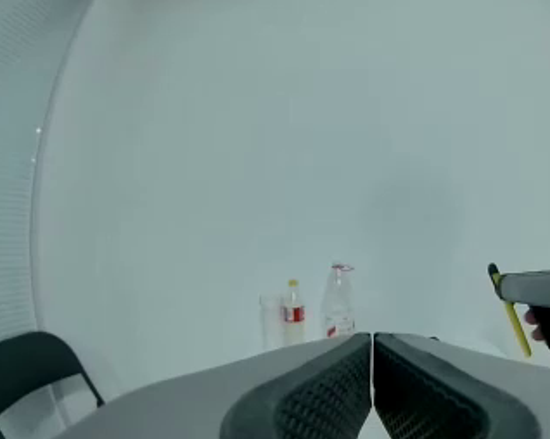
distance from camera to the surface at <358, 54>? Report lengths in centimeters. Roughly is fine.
Roughly 85 centimeters.
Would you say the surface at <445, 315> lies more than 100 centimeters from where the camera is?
No.
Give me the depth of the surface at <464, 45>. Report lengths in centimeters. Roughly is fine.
72 centimeters or so.
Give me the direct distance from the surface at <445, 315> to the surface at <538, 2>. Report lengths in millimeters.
It's about 1573 millimeters.
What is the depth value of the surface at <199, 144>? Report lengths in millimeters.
Approximately 1025 millimeters.
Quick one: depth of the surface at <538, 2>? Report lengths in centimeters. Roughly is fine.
I'd estimate 58 centimeters.
